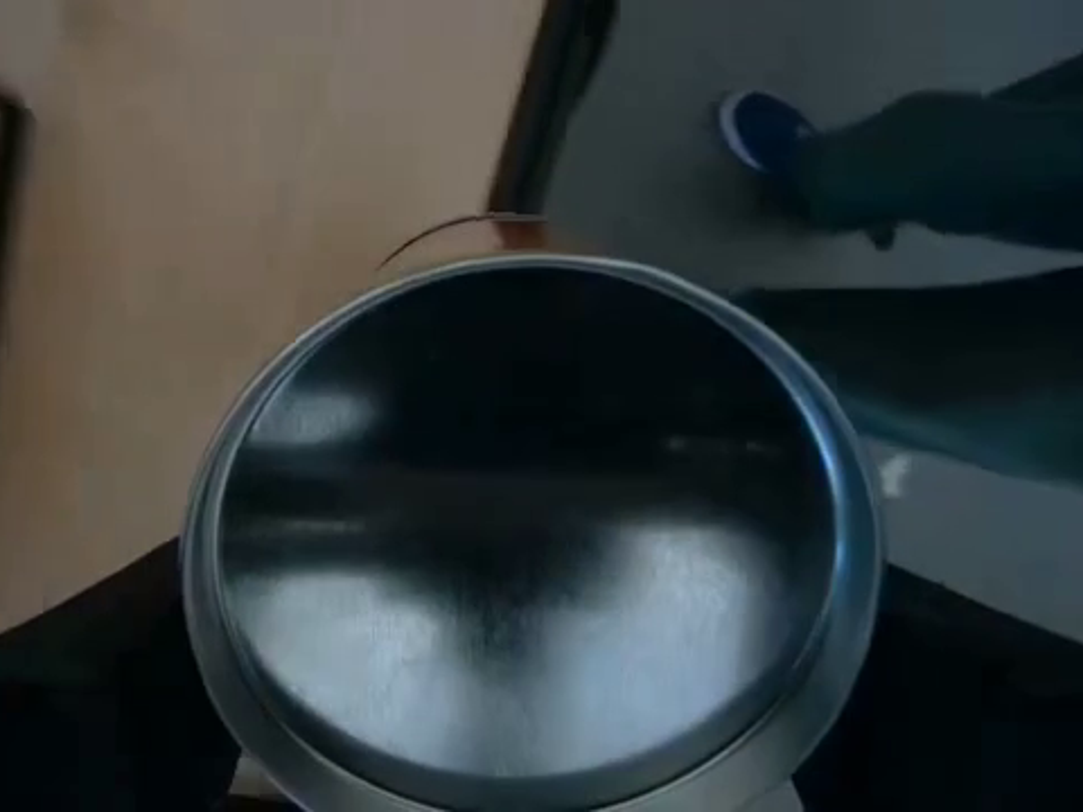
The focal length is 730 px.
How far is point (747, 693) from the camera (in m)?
0.08
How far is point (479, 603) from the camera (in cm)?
8.0
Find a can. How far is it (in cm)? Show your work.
Position in the image: (533, 531)
Opposite edges: (183, 533), (878, 533)
Apparent size = 878 - 183 = 695 px
True size ≈ 7.4 cm
Depth = focal length · true size / apparent size = 730 · 7.4 / 695 = 7.8 cm
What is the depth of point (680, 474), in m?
0.08
